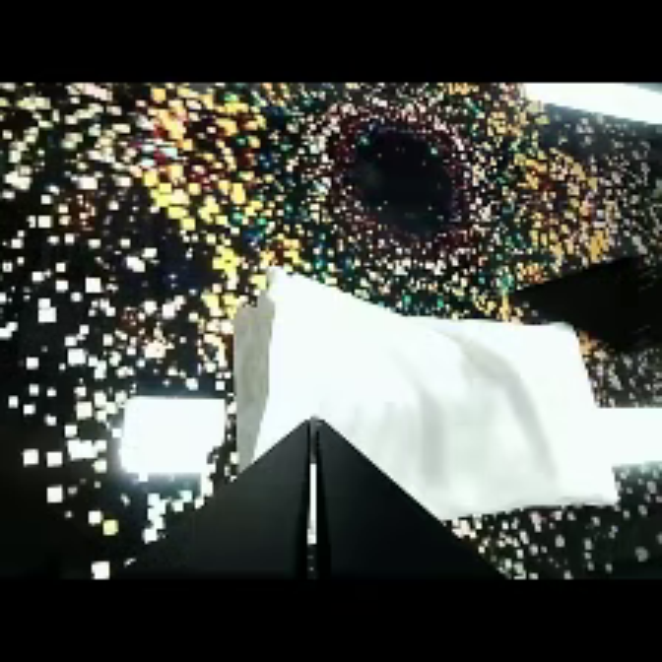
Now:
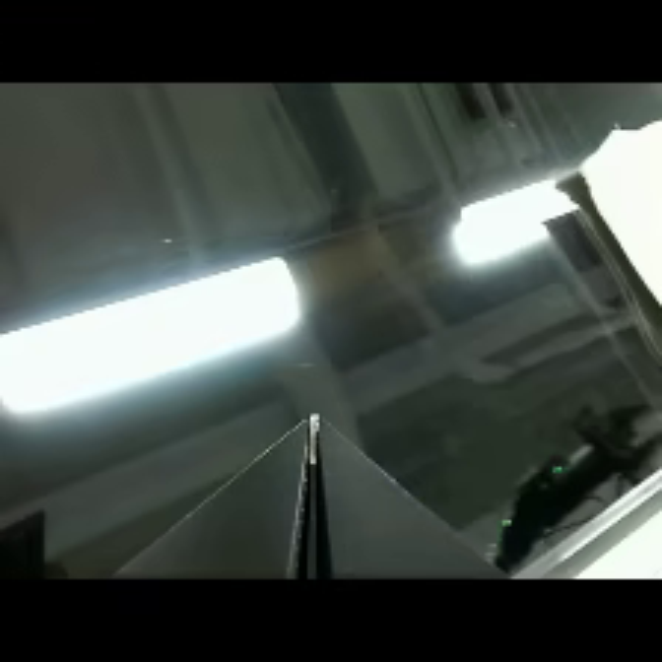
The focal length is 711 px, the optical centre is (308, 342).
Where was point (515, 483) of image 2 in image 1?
out of view
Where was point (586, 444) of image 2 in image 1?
out of view
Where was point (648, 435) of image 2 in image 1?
out of view
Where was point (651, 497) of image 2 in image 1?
out of view
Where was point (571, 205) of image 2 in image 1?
out of view
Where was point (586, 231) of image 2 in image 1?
out of view
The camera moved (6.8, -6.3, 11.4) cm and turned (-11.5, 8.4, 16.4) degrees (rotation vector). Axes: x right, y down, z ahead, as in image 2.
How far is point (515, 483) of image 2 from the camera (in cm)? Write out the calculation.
Match in image 1: out of view, so can't triangulate
Depth ≈ 56.2 cm
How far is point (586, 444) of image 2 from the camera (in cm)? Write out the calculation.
Match in image 1: out of view, so can't triangulate
Depth ≈ 60.5 cm
